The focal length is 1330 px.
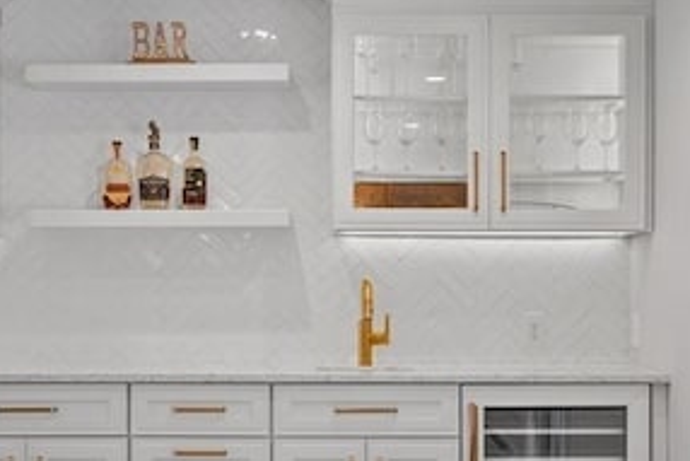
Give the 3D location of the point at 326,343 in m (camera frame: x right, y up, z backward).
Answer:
(-0.07, -0.45, -5.23)

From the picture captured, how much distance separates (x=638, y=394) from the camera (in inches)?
181

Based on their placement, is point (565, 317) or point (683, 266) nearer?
point (683, 266)

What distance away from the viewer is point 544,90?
4918 millimetres

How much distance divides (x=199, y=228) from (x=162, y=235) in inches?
7.8

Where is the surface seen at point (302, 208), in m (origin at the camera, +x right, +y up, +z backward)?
(-0.16, 0.08, -5.24)

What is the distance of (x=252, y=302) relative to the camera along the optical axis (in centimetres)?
524

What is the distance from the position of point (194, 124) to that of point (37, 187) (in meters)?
0.66

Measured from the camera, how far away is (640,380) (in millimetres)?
4577

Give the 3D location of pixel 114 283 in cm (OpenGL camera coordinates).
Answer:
(-90, -21, -524)

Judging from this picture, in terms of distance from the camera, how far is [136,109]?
527cm

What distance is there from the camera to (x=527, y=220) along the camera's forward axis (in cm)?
488

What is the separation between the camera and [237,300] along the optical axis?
5.24 m

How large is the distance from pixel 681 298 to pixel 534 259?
86 cm

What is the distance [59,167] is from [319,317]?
1.18 m

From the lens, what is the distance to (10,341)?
5221mm

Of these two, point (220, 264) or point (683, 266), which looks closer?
point (683, 266)

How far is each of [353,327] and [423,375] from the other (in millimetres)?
675

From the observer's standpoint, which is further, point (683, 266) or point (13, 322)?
point (13, 322)

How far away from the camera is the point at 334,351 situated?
17.2 feet

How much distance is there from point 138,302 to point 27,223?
0.52m
